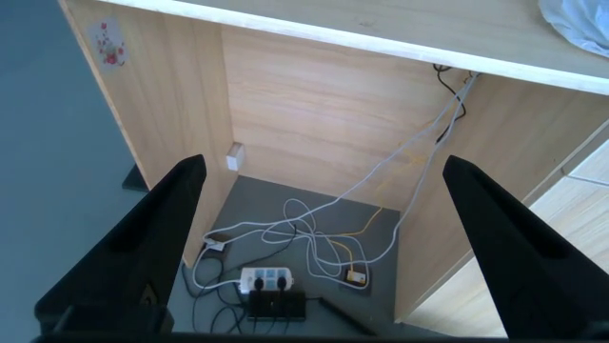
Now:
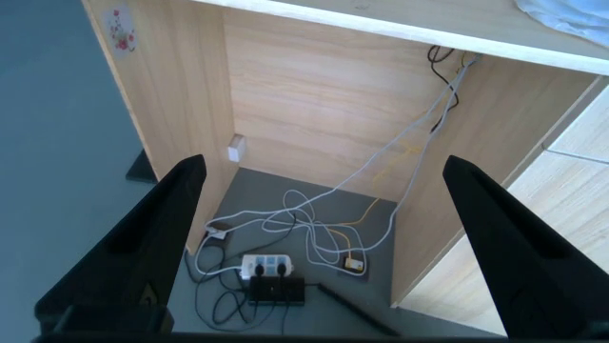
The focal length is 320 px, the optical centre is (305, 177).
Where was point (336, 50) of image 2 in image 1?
[338, 58]
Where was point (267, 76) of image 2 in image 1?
[267, 84]
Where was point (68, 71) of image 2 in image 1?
[65, 76]
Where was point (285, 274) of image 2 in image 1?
[286, 288]
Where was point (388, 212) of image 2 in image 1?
[392, 223]
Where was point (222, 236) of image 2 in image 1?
[220, 248]
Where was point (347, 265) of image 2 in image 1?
[349, 278]
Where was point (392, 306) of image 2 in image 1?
[396, 321]
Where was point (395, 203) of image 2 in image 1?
[399, 212]
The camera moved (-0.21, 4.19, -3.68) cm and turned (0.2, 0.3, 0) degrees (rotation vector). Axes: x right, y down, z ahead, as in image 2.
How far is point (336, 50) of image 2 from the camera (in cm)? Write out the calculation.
In image 1: (338, 58)
Lens distortion: small
Corrected for the turn = (338, 58) rotated by (-0.2, -0.3, 0) degrees = (336, 59)
Disparity in y = 59 − 50 = 9 px, too small to triangulate
Depth by eye ≈ 96.6 cm
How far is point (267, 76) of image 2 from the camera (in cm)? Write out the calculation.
In image 1: (267, 84)
Lens distortion: small
Corrected for the turn = (267, 84) rotated by (-0.2, -0.3, 0) degrees = (265, 85)
Disparity in y = 85 − 76 = 9 px, too small to triangulate
Depth by eye ≈ 108.1 cm
